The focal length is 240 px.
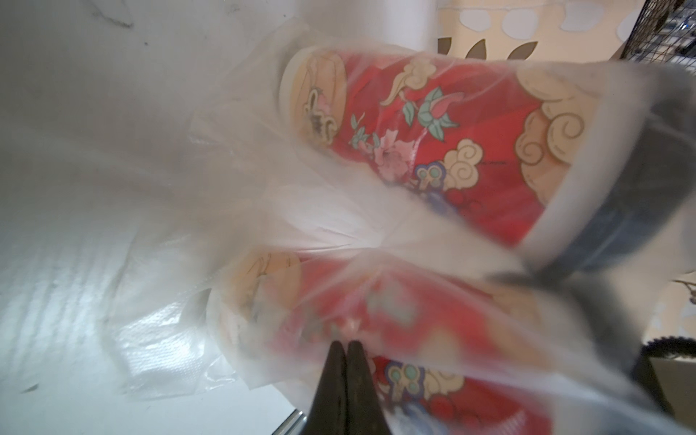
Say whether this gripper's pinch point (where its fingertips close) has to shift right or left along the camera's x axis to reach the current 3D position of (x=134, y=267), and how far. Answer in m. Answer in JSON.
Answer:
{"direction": "left", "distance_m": 0.090}

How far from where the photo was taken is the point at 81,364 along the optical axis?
92 millimetres

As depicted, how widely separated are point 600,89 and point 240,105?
0.505 feet

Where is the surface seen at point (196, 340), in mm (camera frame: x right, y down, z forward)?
(-86, 66, 138)

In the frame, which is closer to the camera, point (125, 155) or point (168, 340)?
point (125, 155)

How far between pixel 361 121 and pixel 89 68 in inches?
4.04

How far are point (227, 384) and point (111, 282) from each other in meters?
0.115

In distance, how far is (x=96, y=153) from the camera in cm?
8.3

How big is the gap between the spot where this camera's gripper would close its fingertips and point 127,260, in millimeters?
96

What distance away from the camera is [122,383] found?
0.107 m

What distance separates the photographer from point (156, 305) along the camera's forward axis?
113mm

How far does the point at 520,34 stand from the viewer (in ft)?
1.833

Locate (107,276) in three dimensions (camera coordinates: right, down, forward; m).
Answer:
(-0.093, 0.022, 0.094)

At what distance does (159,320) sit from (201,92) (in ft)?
0.339

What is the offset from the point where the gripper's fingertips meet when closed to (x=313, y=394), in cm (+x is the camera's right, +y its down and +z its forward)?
(-1.5, 2.0, 0.7)

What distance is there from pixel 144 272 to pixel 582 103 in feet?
0.598

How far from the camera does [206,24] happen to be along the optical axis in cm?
10.6

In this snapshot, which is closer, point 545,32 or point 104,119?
point 104,119

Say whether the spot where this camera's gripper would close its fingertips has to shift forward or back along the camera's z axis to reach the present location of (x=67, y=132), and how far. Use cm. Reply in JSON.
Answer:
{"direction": "back", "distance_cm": 1.9}

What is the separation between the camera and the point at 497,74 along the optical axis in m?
0.099

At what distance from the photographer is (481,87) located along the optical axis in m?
0.099

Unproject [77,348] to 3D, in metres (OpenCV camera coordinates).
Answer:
(-0.101, 0.046, 0.090)

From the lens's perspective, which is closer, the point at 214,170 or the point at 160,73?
the point at 160,73

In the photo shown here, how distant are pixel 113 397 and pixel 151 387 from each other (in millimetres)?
17

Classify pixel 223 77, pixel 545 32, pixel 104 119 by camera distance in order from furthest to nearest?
1. pixel 545 32
2. pixel 223 77
3. pixel 104 119

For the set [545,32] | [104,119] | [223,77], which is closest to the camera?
[104,119]

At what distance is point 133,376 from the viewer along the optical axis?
0.111 metres
